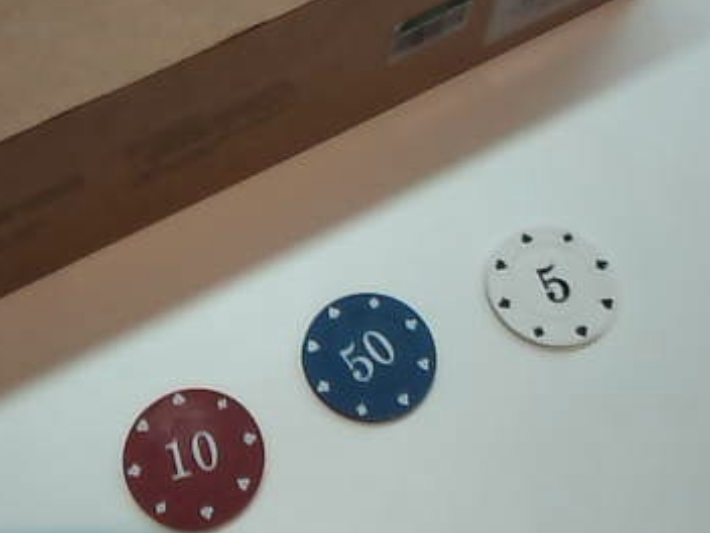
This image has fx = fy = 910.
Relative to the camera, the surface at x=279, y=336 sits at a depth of 265 millimeters.
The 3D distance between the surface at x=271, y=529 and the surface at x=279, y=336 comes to 55 millimeters.
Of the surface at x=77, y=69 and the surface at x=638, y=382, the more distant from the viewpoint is the surface at x=638, y=382.
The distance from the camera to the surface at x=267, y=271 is 273 millimeters.
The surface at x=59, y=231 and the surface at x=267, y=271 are 62 millimeters apart.
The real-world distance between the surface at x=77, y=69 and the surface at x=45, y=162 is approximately 24 millimeters.
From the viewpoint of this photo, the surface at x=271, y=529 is 242 millimeters away.
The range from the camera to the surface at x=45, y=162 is 223 millimeters.
